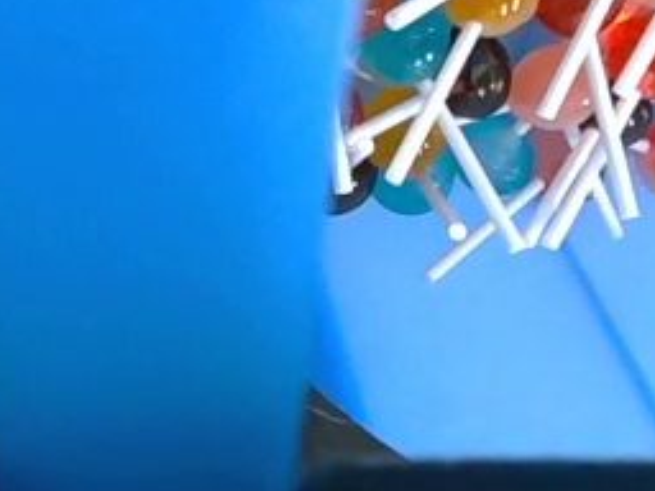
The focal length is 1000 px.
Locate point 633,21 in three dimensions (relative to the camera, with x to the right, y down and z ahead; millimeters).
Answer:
(45, -34, 155)

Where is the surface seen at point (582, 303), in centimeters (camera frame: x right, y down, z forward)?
(4.3, 0.9, 18.2)

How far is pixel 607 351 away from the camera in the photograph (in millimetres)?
179

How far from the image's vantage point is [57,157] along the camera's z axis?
36 millimetres

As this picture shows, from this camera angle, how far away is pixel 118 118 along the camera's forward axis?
3.5 centimetres

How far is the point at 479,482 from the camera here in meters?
0.03

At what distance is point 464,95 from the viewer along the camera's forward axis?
16.0 centimetres

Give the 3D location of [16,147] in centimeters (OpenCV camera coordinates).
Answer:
(-1.1, -0.4, 3.5)

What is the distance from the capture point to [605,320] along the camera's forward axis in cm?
18.1

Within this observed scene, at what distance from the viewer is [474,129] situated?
0.17m

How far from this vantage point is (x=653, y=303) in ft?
0.60

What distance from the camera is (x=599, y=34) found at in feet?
0.51
